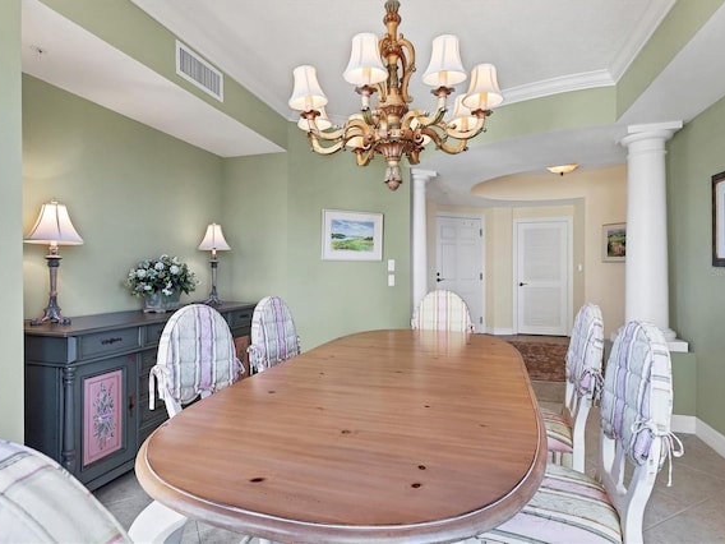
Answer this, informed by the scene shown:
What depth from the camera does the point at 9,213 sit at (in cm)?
155

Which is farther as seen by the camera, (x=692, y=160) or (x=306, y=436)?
(x=692, y=160)

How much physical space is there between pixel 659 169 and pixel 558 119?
815mm

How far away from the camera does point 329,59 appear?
2871 millimetres

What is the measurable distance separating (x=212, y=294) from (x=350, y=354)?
1.84 metres

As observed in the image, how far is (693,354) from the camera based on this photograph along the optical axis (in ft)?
10.4

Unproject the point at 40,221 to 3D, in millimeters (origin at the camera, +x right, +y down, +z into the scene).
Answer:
(-1700, -266, 2236)

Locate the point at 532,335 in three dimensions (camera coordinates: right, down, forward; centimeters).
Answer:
(266, 99, 690)

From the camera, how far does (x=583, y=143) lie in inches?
143

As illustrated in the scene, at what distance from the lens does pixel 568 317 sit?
6728 millimetres

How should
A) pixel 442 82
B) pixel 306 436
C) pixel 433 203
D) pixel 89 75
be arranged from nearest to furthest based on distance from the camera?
pixel 306 436, pixel 442 82, pixel 89 75, pixel 433 203

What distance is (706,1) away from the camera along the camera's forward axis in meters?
1.94

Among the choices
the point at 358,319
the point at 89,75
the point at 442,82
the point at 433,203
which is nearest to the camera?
the point at 442,82

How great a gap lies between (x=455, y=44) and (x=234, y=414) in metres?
1.69

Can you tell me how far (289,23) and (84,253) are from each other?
1852 millimetres

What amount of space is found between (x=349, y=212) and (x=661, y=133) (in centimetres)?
250

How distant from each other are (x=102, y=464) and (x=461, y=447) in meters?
1.99

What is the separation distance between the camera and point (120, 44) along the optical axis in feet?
6.86

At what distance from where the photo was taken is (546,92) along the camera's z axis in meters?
3.33

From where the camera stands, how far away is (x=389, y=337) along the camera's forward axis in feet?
8.68

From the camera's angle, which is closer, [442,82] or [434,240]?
[442,82]

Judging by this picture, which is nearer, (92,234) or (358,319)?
(92,234)

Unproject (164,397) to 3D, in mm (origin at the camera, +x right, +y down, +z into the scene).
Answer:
(-734, 465, 1583)
